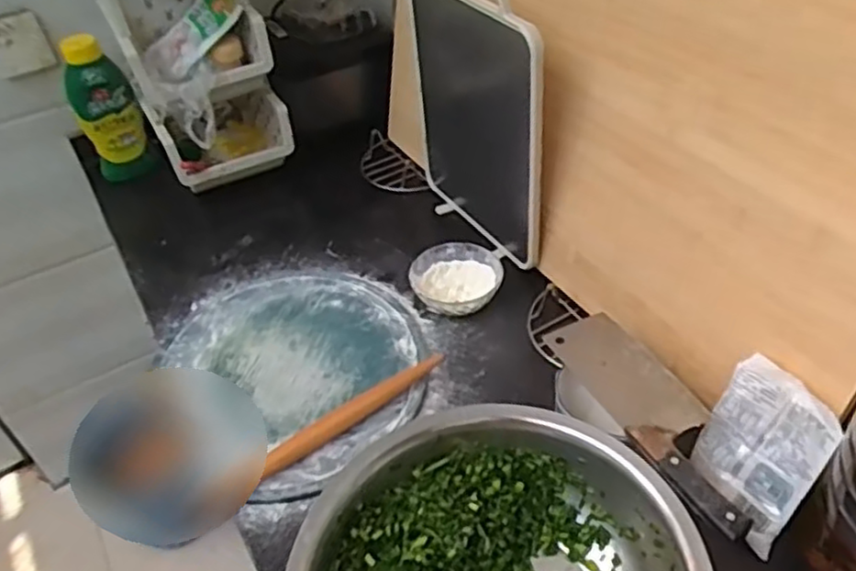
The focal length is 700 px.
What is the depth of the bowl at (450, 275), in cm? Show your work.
Edges: (407, 276), (504, 276)
Real span ~ 13.2 cm
Span in pixels = 504 - 407 = 97 px
Distance = focal length * real span / span in pixels = 700 * 13.2 / 97 = 95.3 cm
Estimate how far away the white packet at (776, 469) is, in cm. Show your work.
Edges: (829, 406), (745, 541)
Real span ~ 15.5 cm
Span in pixels = sqrt((829 - 745)**2 + (541 - 406)**2) = 159 px
Distance = focal length * real span / span in pixels = 700 * 15.5 / 159 = 68.2 cm
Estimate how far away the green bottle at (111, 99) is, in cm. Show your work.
Edges: (71, 34), (139, 175)
Real span ~ 26.8 cm
Span in pixels = sqrt((139 - 71)**2 + (175 - 34)**2) = 157 px
Distance = focal length * real span / span in pixels = 700 * 26.8 / 157 = 119.5 cm
